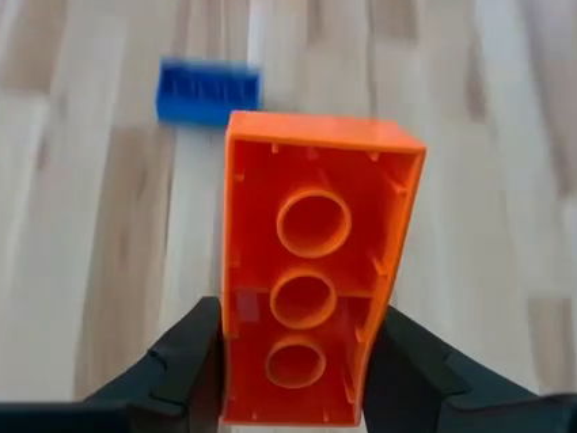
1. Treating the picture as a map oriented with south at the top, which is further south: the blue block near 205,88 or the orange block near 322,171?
the blue block
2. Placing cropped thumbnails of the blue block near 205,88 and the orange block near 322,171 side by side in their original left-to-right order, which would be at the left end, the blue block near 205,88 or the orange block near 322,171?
the blue block
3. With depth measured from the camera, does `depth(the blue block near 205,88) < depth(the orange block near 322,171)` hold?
no
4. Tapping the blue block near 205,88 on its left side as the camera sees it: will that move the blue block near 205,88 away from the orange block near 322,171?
no
